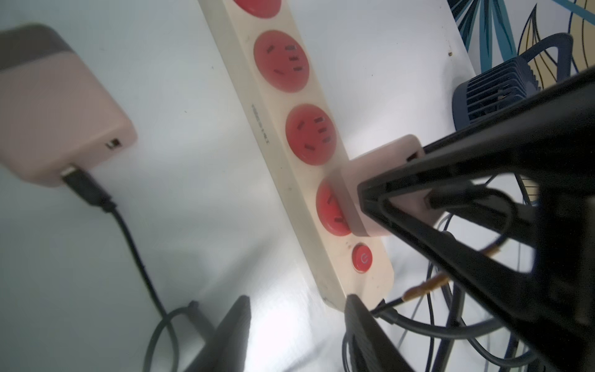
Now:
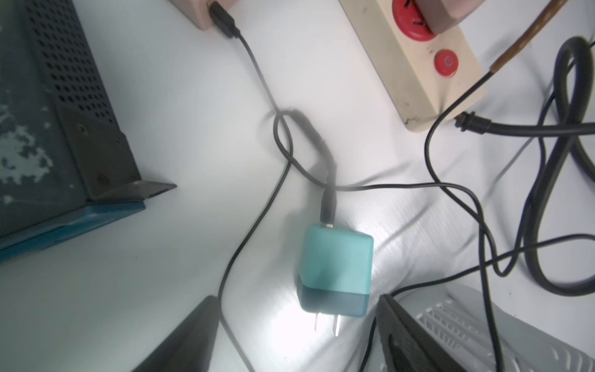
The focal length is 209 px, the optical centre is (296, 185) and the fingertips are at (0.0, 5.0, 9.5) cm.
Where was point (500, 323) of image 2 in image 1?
out of view
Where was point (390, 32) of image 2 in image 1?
[312, 223]
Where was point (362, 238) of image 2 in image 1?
out of view
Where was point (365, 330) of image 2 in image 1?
out of view
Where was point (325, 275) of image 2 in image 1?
out of view
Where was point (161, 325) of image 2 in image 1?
out of view
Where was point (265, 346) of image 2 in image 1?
out of view
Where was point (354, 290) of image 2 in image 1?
out of view
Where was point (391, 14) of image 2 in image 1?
[315, 208]
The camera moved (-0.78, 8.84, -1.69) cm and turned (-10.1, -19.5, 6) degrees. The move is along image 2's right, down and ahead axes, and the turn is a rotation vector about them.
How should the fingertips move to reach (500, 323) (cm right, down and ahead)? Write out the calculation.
Same point in image 1: out of view, so can't triangulate
Depth by eye ≈ 11.1 cm
Right of the camera ≈ 10.9 cm
Down from the camera ≈ 6.9 cm
From the fingertips = (right, down, depth) - fingertips = (10.9, 6.9, 11.1) - (0.0, 5.0, 9.5) = (10.9, 1.9, 1.6) cm
Between the fingers? no
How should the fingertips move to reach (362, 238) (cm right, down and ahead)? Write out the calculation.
Same point in image 1: out of view, so can't triangulate
Depth by eye ≈ 12.6 cm
Right of the camera ≈ 3.9 cm
Down from the camera ≈ 3.0 cm
From the fingertips = (right, down, depth) - fingertips = (3.9, 3.0, 12.6) - (0.0, 5.0, 9.5) = (3.9, -2.0, 3.1) cm
Between the fingers? no
